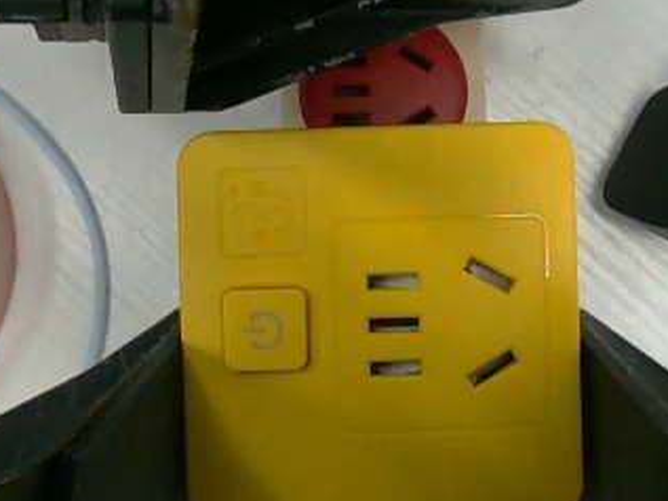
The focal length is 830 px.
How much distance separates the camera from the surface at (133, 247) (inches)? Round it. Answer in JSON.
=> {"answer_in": 9}
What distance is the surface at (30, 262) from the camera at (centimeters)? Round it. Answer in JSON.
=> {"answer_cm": 23}
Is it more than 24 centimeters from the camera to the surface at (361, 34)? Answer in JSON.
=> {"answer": false}
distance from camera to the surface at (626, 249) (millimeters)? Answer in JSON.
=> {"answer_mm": 211}
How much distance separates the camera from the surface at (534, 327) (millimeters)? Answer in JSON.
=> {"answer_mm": 118}
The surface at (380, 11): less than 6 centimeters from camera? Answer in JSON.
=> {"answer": false}
